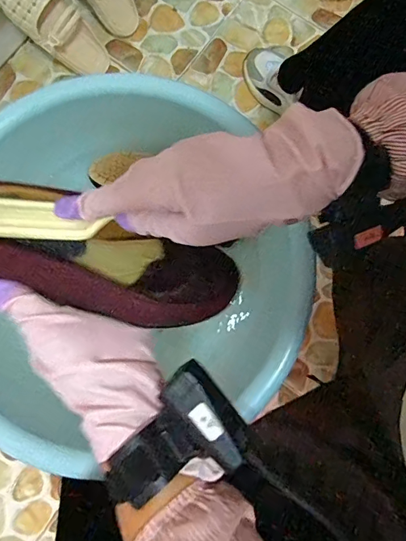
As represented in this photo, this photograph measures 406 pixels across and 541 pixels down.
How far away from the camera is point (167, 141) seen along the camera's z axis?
58.8 centimetres

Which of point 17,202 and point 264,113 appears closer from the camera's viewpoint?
point 17,202

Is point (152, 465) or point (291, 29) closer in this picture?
point (152, 465)

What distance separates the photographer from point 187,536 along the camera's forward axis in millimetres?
280

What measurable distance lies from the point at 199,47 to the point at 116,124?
33.5cm

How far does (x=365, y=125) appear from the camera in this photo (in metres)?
0.27

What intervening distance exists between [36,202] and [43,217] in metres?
0.01

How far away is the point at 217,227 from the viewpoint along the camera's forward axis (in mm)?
284

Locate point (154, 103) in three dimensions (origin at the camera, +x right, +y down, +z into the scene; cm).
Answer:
(-5.9, -20.8, 49.3)

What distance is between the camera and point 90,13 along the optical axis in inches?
30.77

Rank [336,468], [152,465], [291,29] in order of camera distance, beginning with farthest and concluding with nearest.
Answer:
1. [291,29]
2. [336,468]
3. [152,465]

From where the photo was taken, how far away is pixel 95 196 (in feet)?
0.99

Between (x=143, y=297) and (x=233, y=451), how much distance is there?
121 millimetres

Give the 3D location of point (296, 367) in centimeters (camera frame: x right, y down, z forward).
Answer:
(15.9, 15.4, 77.0)

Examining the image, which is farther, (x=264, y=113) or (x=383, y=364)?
(x=264, y=113)

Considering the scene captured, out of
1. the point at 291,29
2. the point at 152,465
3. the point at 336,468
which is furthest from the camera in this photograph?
the point at 291,29

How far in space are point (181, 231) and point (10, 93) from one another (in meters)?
0.68

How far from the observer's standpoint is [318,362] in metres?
0.76

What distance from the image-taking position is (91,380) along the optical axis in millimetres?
314

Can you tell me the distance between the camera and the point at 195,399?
298 millimetres

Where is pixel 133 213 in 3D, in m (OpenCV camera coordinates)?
(-0.049, -0.044, 0.301)

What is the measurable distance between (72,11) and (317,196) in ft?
2.03

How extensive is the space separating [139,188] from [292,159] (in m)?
0.10
